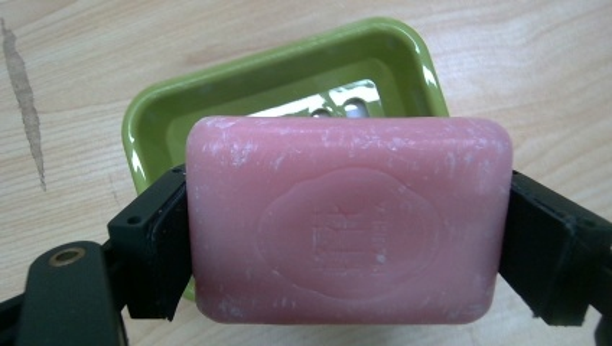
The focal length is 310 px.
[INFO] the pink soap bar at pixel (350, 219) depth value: 7.0 centimetres.
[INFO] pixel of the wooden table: (521, 65)
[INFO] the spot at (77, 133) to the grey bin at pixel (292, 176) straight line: Not in this picture.
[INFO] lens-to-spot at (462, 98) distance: 15.9 centimetres.
